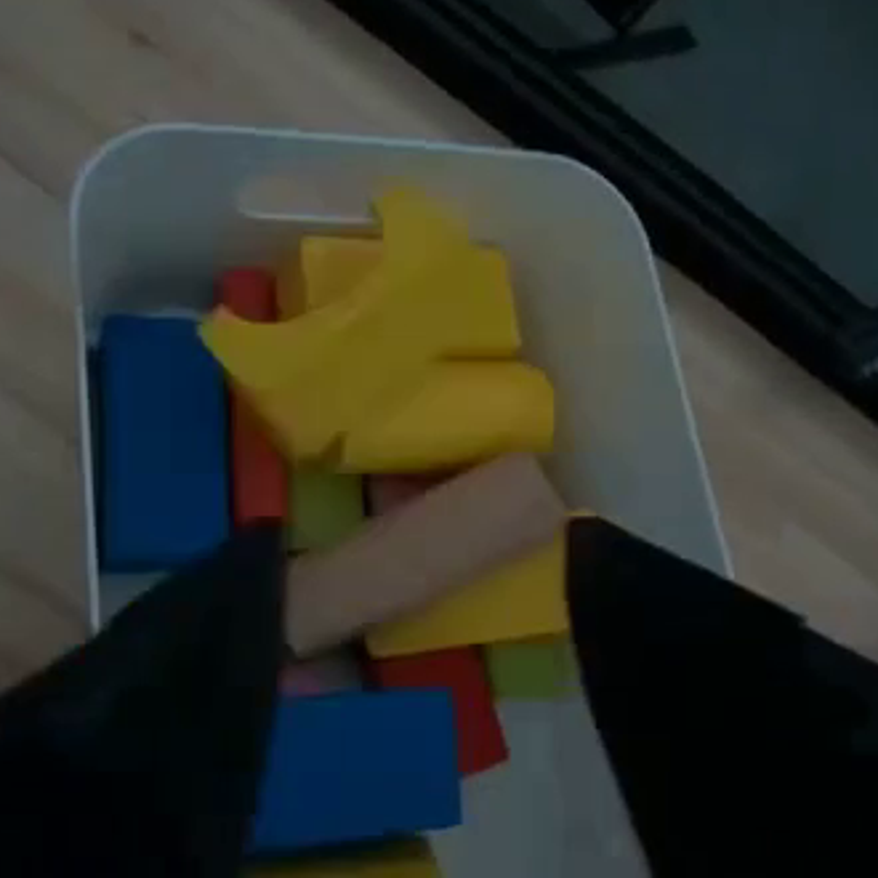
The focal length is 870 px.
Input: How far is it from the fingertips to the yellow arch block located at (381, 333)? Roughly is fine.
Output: It's 12 cm.
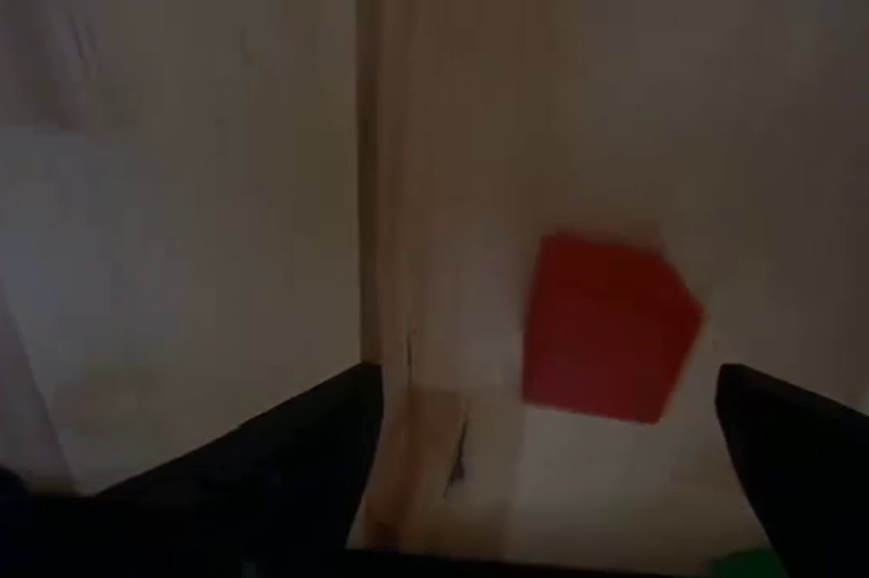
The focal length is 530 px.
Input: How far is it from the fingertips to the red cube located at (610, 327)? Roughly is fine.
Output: It's 2 cm.
